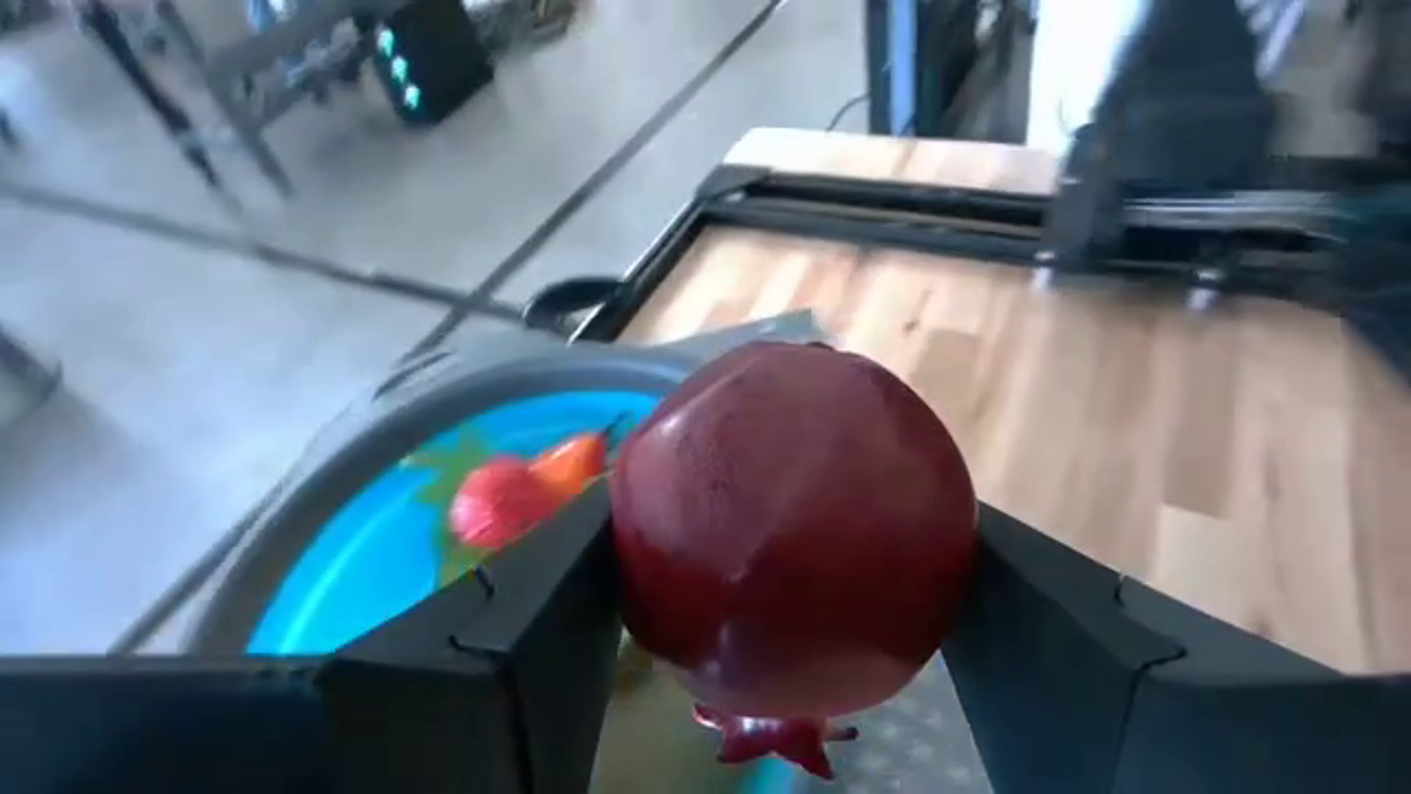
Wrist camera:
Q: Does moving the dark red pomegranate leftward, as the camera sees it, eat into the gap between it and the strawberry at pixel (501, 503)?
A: Yes
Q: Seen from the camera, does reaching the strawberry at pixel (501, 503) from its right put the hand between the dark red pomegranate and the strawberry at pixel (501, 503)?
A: Yes
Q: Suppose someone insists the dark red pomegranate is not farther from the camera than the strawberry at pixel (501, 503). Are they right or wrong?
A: Right
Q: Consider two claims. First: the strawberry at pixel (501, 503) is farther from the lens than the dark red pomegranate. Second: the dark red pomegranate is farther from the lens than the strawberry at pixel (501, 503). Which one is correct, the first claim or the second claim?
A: The first claim
